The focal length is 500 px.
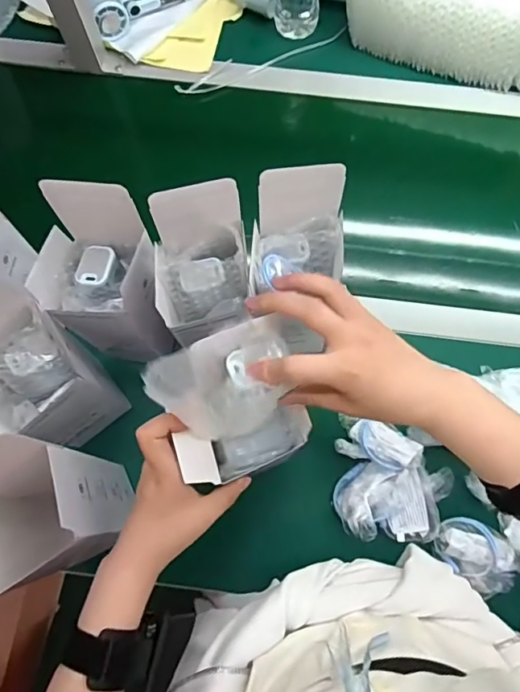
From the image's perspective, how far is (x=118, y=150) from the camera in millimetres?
888

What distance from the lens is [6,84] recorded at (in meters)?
0.804

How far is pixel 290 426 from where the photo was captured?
0.401m

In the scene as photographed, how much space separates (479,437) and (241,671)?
0.247 metres

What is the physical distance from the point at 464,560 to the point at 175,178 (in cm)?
80.2

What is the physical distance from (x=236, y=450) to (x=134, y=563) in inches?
4.30

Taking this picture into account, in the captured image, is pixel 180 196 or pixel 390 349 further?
pixel 180 196

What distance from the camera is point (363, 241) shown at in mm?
1175

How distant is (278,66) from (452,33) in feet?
0.801

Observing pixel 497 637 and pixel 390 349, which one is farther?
pixel 497 637

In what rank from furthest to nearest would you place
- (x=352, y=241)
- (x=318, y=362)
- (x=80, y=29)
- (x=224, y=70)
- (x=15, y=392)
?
(x=352, y=241)
(x=224, y=70)
(x=80, y=29)
(x=15, y=392)
(x=318, y=362)

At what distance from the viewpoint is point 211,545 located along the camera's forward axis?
53.4 cm

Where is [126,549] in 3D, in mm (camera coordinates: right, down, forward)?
(-97, 149, 380)

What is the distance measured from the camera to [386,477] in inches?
20.56

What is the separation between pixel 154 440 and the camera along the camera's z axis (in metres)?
0.362

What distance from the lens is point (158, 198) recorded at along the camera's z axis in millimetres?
377

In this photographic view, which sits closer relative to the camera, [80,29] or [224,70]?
[80,29]

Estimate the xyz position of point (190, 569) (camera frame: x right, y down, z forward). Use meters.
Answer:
(-0.070, 0.226, 0.523)

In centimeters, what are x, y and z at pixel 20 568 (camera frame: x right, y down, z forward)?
(-18.8, 17.4, 41.1)

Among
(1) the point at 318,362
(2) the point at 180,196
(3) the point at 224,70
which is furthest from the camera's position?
(3) the point at 224,70

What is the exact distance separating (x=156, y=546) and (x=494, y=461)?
0.245m

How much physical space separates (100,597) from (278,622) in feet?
0.458

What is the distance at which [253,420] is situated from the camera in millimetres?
396
